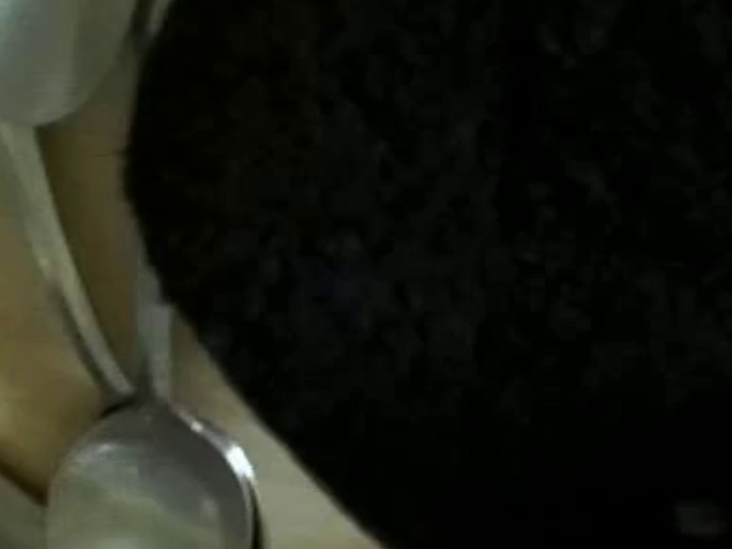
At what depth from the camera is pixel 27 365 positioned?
0.29 m

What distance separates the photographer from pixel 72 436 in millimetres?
302

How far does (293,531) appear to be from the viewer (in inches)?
11.86

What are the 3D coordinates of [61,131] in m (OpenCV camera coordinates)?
(-0.053, -0.026, 0.266)

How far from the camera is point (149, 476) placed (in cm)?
28.9

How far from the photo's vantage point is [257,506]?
0.30m

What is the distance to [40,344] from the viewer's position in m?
0.29

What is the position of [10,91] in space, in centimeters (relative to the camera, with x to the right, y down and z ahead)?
(-5.7, -3.1, 24.9)

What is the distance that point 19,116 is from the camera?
0.25 meters

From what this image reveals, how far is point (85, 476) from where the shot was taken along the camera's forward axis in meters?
0.29

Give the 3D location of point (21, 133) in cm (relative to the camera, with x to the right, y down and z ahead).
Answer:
(-5.9, -2.5, 26.6)

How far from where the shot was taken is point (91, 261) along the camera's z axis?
0.28 metres
